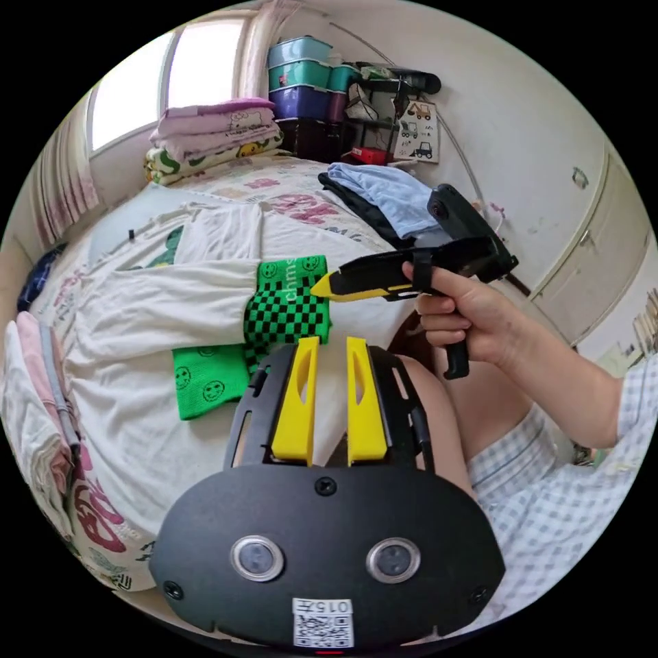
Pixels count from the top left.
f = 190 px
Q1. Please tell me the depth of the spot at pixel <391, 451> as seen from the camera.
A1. The spot at pixel <391, 451> sits 6.1 cm from the camera.

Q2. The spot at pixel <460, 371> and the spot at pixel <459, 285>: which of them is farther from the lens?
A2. Of the spot at pixel <460, 371> and the spot at pixel <459, 285>, the one sitting further away is the spot at pixel <460, 371>.

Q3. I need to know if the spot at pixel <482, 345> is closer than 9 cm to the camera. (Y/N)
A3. N

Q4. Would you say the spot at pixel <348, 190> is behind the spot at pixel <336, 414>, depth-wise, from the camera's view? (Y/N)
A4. Y

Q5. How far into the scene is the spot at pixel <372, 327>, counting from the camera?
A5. The spot at pixel <372, 327> has a depth from the camera of 29.0 cm.

